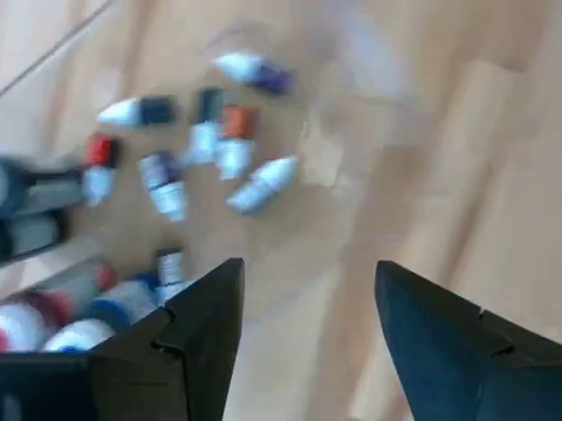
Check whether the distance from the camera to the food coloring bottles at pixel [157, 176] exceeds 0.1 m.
yes
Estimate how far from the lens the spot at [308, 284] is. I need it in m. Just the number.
0.271
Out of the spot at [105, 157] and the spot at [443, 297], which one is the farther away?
spot at [105, 157]
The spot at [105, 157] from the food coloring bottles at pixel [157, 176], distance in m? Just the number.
0.034
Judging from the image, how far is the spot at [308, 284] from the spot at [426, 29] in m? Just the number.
0.191
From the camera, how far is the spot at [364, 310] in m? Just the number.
0.273
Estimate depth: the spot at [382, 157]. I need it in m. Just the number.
0.261
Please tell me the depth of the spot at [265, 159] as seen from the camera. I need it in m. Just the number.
0.260
